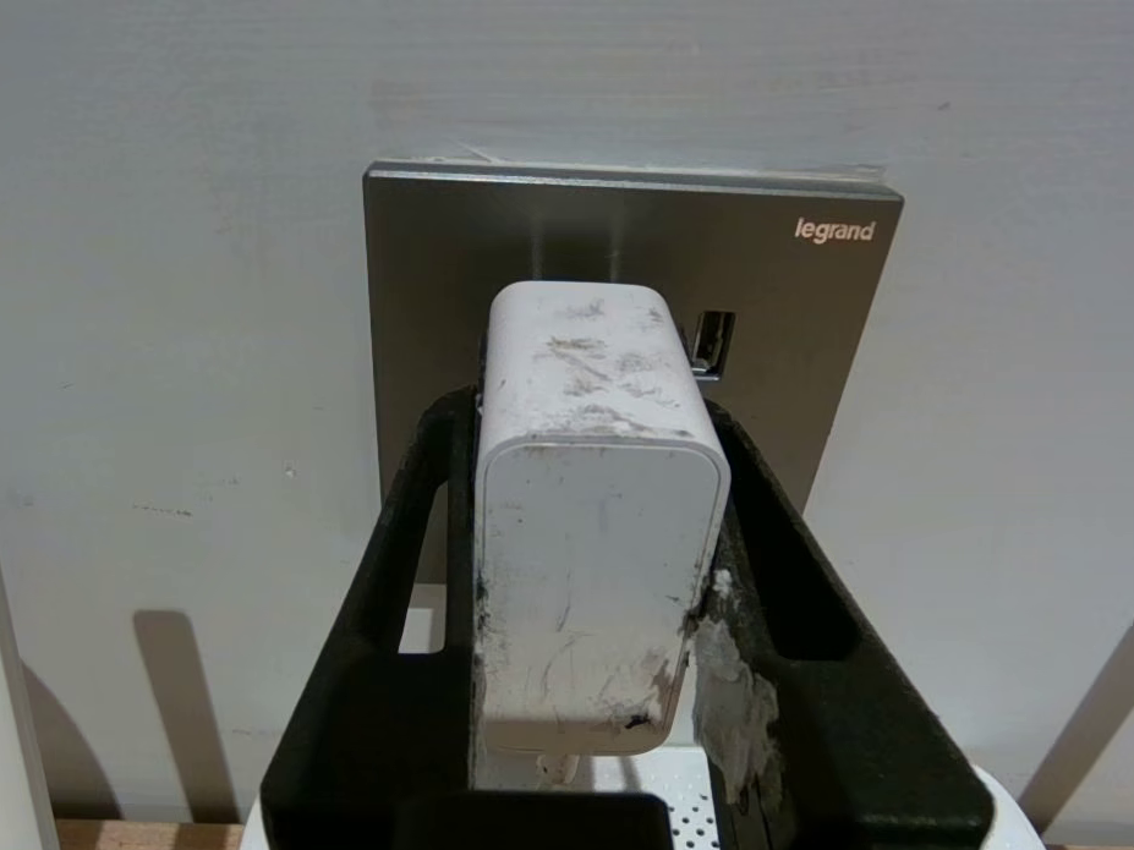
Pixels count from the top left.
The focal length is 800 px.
| closest to lens, the adapter @ column 598, row 515 or the wall socket @ column 800, row 295 | The adapter. |
| true length of the adapter @ column 598, row 515 | 0.07 meters. |
| the adapter @ column 598, row 515_width | 0.03 meters. |
